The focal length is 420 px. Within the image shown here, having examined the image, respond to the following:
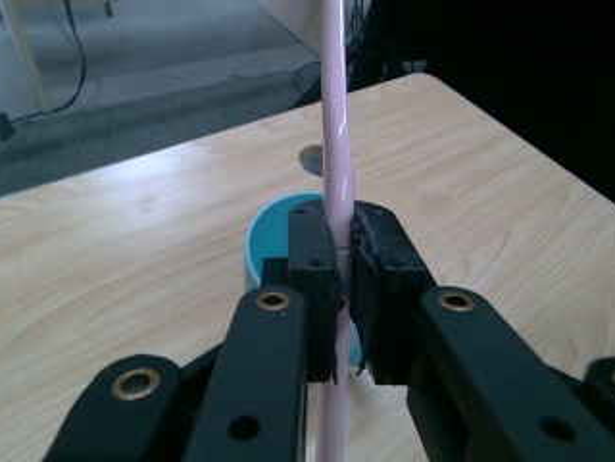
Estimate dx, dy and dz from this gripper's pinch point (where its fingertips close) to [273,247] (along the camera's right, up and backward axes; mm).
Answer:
(-28, -8, -145)

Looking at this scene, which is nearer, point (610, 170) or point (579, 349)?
point (579, 349)

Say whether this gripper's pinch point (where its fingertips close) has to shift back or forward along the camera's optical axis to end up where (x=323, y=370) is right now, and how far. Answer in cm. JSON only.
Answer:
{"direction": "back", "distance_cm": 3.0}

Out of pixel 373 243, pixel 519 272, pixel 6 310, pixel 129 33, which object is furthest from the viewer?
pixel 129 33

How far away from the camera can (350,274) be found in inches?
3.88

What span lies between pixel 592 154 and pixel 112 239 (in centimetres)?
120.4

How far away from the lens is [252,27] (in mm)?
2011

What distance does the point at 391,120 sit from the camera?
1.644 ft

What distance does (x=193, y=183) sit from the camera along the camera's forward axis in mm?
379

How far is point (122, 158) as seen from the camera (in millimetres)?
1274

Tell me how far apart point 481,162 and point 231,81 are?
4.603 ft

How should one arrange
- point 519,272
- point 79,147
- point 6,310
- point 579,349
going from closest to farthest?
1. point 6,310
2. point 579,349
3. point 519,272
4. point 79,147

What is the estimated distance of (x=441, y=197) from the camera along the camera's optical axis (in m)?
0.428

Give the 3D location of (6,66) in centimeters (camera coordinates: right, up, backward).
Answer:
(-109.3, 59.7, -147.3)

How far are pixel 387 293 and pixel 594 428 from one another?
3.7 centimetres

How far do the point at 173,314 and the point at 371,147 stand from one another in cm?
28.0

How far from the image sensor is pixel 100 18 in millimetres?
1805

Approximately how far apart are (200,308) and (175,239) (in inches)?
2.66

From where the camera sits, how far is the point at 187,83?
1614 mm

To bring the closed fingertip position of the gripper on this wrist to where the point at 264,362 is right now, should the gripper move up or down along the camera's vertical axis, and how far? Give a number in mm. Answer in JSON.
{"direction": "down", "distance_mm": 17}

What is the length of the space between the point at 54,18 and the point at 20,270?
1.929 m

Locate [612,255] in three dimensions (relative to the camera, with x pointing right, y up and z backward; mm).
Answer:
(299, -24, -415)

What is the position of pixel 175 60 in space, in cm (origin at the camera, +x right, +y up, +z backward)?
(-54.5, 70.3, -170.5)

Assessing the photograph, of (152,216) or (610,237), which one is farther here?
(610,237)

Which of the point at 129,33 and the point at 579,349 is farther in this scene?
the point at 129,33

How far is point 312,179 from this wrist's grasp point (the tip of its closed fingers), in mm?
305

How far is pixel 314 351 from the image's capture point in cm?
8.1
